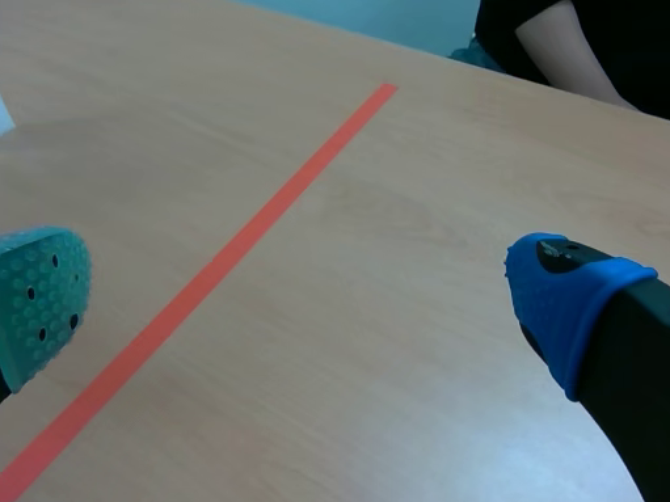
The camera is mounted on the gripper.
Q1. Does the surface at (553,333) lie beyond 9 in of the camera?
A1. No.

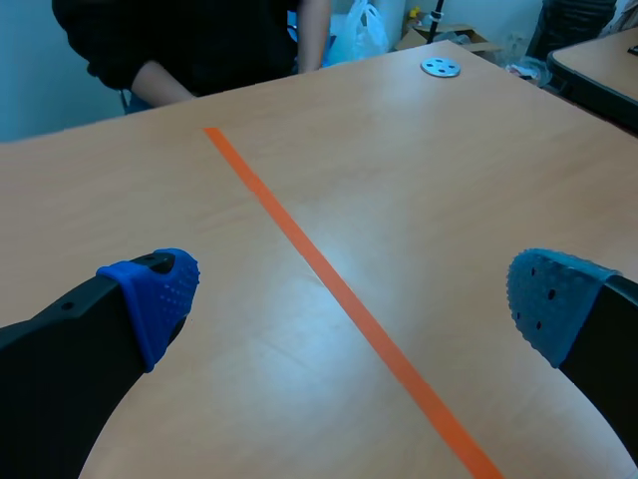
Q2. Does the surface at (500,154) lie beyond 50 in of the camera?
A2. No.

